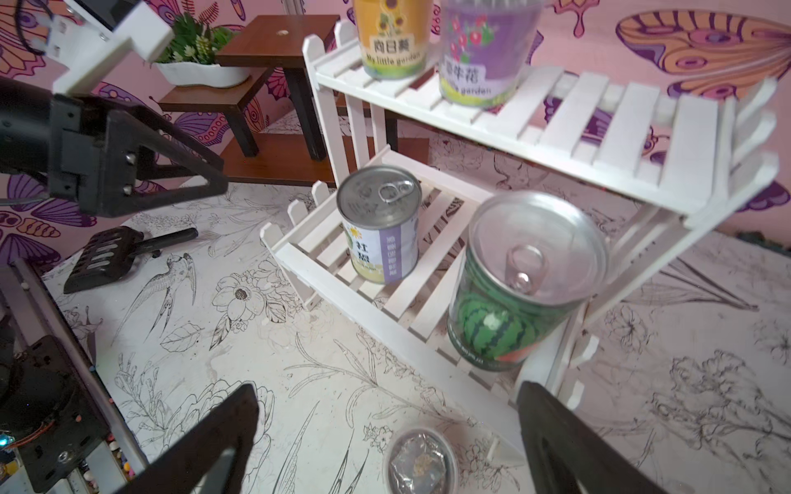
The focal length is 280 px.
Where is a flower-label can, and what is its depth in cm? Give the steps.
Pixel: (394, 23)
Endpoints: (359, 39), (429, 39)
Apparent size = 429 - 359 = 70 px
Actual size: about 5.1 cm
Distance = focal length * actual size / apparent size = 280 * 5.1 / 70 = 20.4 cm
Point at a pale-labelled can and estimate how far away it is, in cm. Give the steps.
Pixel: (380, 196)
Endpoints: (345, 232), (417, 216)
Apparent size = sqrt((417 - 345)^2 + (232 - 216)^2) = 74 px
Actual size: about 6.3 cm
Distance = focal length * actual size / apparent size = 280 * 6.3 / 74 = 23.8 cm
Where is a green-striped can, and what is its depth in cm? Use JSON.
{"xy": [534, 268], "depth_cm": 15.2}
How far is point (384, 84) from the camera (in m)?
0.22
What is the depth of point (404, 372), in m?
0.36
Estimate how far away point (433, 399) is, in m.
0.34
